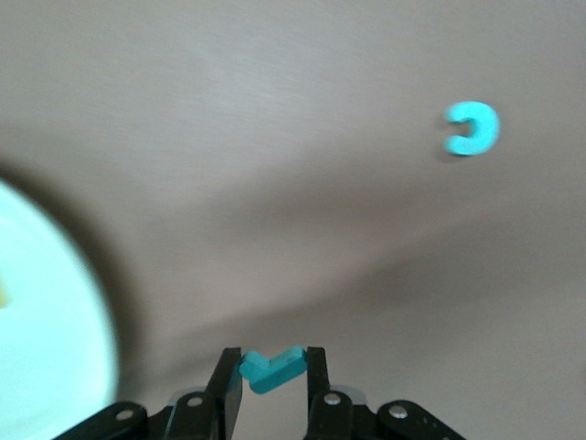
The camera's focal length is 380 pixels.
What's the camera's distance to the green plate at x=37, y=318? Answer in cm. Looking through the camera, the green plate at x=37, y=318 is about 20 centimeters away.
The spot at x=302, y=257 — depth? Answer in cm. The distance from the camera to the spot at x=302, y=257 is 20 centimeters.
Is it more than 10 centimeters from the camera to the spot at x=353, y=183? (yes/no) Yes
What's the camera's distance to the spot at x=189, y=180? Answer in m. The estimated depth of the spot at x=189, y=180 from the camera is 0.19 meters.
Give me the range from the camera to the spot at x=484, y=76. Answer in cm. The spot at x=484, y=76 sits 18 centimeters from the camera.
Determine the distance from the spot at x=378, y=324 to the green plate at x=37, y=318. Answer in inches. Straight-line distance, the spot at x=378, y=324 to the green plate at x=37, y=318: 7 inches.
